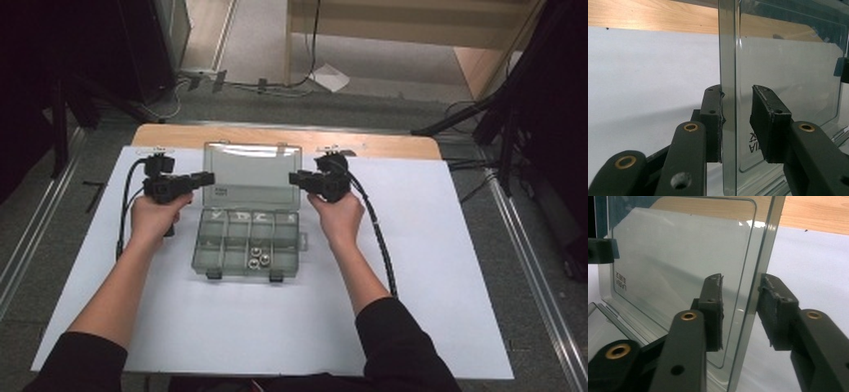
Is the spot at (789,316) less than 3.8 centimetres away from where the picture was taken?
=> Nope.
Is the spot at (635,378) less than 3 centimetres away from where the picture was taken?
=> Nope.
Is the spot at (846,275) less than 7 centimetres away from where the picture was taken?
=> Nope.
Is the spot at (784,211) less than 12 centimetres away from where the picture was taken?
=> Nope.
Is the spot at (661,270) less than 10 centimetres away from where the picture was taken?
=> Nope.
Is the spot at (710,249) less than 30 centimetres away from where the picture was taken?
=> Yep.
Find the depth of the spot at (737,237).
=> Approx. 15.1 centimetres.
